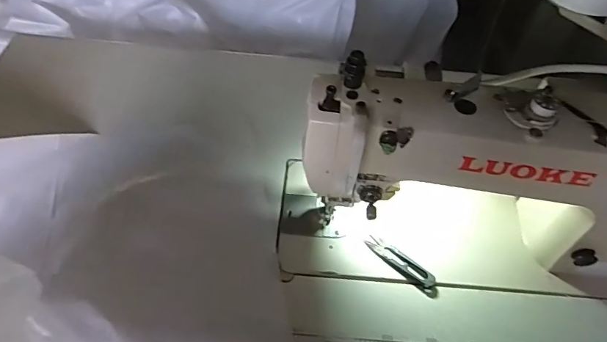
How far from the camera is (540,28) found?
1.38 metres

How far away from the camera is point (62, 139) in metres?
0.64

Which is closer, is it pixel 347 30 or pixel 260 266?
pixel 260 266

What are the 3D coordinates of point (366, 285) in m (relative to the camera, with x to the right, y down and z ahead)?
(0.080, 0.144, 0.553)

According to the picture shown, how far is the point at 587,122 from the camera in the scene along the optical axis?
403 mm

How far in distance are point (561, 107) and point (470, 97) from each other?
80mm

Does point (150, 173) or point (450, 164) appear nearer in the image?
point (450, 164)

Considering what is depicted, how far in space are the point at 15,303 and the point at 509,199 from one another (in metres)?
0.60

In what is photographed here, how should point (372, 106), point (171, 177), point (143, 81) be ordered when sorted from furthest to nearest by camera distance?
point (143, 81), point (171, 177), point (372, 106)

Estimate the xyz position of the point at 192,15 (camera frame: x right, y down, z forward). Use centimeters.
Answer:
(-24.6, -34.5, 99.2)

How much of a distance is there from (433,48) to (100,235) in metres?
1.05

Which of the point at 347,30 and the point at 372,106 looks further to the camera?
the point at 347,30

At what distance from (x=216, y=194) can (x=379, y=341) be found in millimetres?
287

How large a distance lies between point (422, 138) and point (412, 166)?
0.108 ft

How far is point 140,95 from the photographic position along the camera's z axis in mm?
705

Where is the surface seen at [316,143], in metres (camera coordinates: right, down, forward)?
(0.013, -0.026, 0.427)

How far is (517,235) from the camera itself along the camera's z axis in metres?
0.61

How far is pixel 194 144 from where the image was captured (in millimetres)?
666

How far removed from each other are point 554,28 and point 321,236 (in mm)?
1155

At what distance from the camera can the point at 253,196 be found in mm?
612

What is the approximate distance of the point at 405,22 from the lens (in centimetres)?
137.4

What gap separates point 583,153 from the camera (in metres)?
0.41

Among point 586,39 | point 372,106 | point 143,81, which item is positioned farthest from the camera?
point 586,39
